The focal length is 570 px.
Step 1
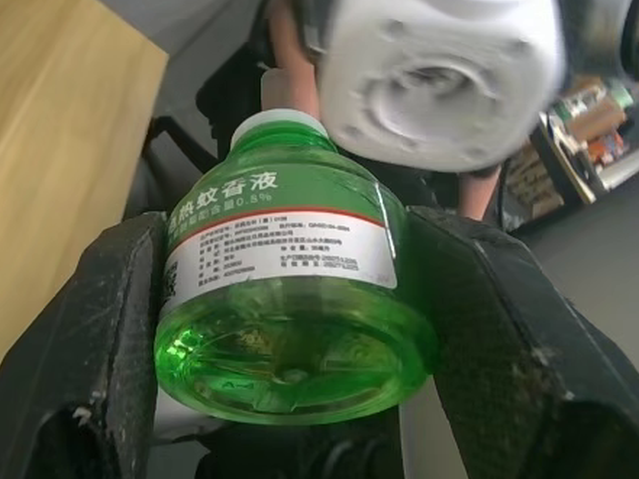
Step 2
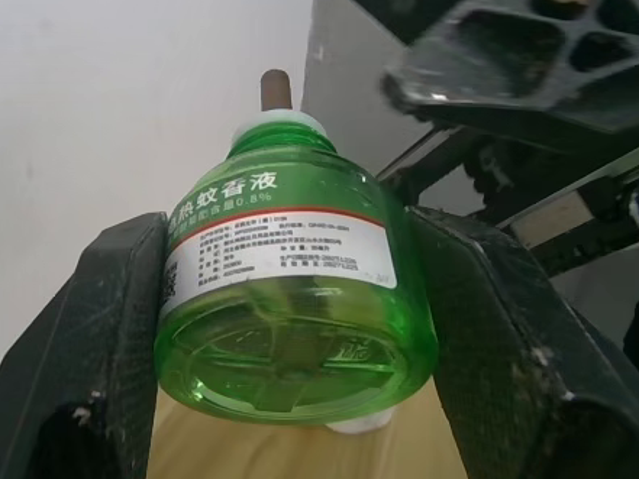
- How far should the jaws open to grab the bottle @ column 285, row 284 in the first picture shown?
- 0.035 m
